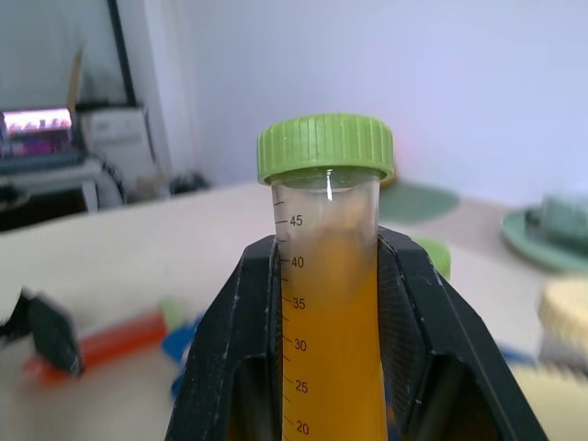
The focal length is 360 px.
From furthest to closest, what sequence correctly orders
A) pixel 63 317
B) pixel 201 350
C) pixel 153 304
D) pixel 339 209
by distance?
1. pixel 153 304
2. pixel 63 317
3. pixel 339 209
4. pixel 201 350

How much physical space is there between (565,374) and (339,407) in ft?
0.363

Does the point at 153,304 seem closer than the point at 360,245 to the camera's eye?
No

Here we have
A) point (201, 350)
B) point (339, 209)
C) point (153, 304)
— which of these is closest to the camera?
point (201, 350)

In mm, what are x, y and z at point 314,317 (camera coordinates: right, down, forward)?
(5, 23, 85)

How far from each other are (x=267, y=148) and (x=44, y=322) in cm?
18.0

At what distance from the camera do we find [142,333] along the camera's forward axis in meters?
0.288

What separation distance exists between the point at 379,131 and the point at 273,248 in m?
0.037

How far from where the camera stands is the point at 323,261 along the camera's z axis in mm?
83

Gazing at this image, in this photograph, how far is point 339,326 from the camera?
8.5 cm

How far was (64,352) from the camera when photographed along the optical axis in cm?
17.6

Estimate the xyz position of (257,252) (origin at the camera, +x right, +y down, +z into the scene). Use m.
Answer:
(-0.008, 0.008, 0.085)

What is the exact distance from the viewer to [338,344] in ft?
0.280

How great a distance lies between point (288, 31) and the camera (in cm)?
86.0

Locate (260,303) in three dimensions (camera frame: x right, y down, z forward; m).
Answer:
(-0.006, 0.015, 0.067)

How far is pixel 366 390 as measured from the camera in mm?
88

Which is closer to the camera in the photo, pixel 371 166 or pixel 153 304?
pixel 371 166

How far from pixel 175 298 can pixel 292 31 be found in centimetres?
72.1

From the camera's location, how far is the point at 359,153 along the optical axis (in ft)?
0.255

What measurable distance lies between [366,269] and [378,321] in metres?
0.013

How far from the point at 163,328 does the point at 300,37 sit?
754 millimetres

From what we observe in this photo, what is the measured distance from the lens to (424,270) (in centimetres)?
7.3
